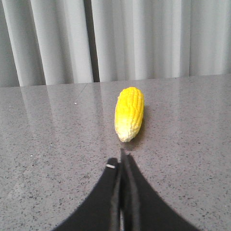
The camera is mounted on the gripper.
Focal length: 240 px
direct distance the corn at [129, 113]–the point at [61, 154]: 11.9 cm.
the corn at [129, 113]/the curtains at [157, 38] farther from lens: The curtains.
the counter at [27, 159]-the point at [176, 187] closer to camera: The point at [176, 187].
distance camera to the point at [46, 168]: 31.5 cm.
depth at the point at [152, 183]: 27.1 cm.
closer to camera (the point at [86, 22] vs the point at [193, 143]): The point at [193, 143].
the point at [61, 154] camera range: 34.5 cm.
